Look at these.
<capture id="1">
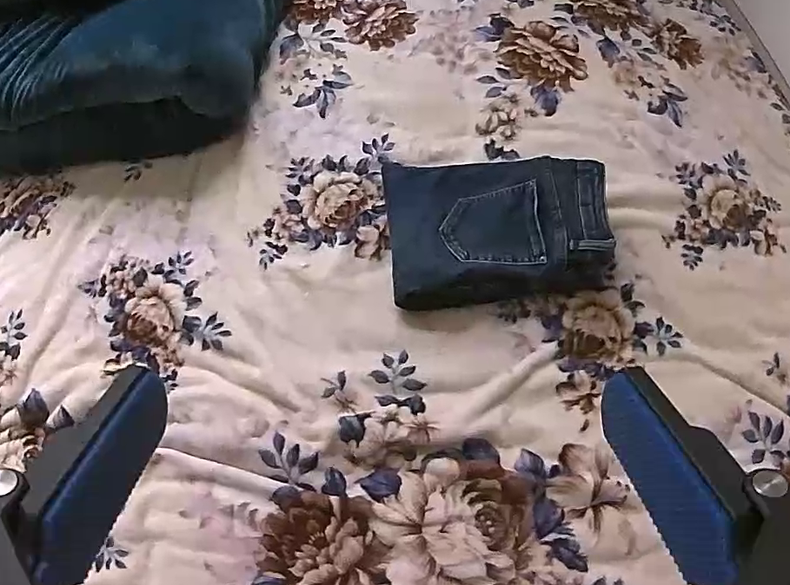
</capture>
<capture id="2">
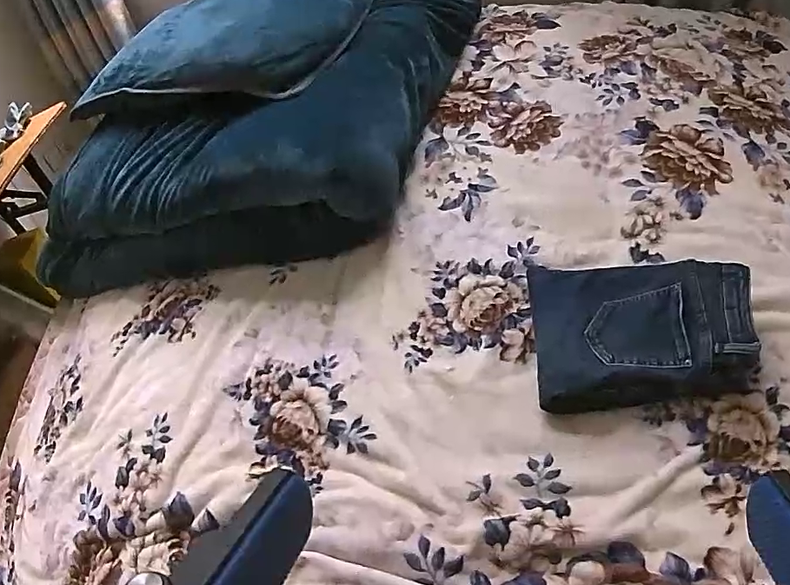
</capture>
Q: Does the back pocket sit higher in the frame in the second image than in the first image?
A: No
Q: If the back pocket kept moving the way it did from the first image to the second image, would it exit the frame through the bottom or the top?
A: The bottom
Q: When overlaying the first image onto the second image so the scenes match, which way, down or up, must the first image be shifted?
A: Down
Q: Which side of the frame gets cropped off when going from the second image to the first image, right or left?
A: Left
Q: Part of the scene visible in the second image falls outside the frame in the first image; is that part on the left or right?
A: Left
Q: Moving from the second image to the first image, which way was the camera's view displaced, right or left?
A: Right
